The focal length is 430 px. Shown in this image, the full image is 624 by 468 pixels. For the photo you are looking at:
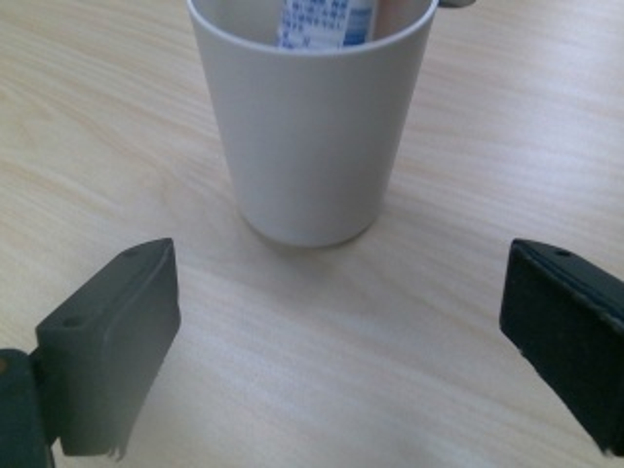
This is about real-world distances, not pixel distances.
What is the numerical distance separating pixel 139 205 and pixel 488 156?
180 millimetres

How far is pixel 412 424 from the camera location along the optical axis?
0.149 m

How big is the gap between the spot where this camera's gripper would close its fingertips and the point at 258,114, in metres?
0.050

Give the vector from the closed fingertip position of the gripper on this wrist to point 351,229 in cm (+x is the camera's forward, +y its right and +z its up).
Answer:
(7.2, 1.1, 0.9)

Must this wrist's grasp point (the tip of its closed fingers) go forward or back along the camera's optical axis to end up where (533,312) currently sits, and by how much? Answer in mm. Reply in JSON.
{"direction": "back", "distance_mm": 25}

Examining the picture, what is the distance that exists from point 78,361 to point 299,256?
5.06 inches

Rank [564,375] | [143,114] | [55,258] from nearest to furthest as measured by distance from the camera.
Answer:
1. [564,375]
2. [55,258]
3. [143,114]

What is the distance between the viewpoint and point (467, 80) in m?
0.265

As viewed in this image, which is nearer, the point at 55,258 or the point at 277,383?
the point at 277,383

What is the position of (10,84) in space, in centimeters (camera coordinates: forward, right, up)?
(25.9, -18.9, 9.3)

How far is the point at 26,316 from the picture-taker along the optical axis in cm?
17.0

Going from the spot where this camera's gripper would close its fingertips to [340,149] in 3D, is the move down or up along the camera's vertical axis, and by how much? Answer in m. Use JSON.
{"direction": "up", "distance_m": 0.034}

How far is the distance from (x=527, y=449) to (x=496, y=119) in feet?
0.566

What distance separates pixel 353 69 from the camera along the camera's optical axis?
0.112 metres

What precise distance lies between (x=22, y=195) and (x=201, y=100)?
0.356ft

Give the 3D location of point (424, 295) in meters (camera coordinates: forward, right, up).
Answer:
(0.178, 0.047, -0.026)

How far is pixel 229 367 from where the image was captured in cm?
15.9

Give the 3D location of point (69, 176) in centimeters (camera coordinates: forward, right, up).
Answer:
(21.4, -12.5, 3.0)

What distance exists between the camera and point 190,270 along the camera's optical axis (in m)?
0.183

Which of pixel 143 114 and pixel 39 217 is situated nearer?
pixel 39 217

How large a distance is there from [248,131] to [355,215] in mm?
61

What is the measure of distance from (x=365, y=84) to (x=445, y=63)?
18.7 centimetres

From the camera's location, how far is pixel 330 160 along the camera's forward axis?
14.2 cm

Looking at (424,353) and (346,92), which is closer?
(346,92)

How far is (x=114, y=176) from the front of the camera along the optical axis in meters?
0.215

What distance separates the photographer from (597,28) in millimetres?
302

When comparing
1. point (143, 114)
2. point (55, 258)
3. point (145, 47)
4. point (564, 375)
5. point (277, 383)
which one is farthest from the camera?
point (145, 47)
